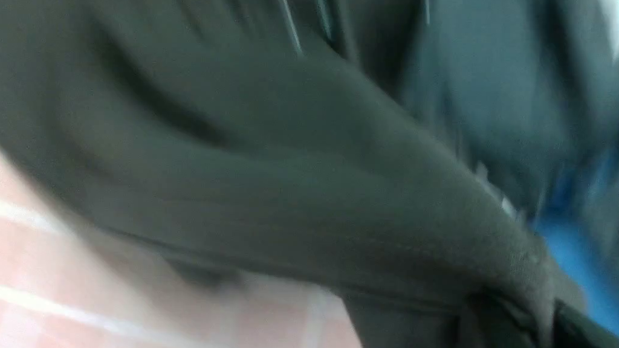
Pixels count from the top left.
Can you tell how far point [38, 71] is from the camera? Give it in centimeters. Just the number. 31.6
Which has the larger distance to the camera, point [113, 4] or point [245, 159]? point [113, 4]
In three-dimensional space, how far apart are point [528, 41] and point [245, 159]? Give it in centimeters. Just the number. 18.1
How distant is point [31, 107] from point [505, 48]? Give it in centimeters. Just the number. 27.2
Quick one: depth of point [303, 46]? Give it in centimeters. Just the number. 32.2
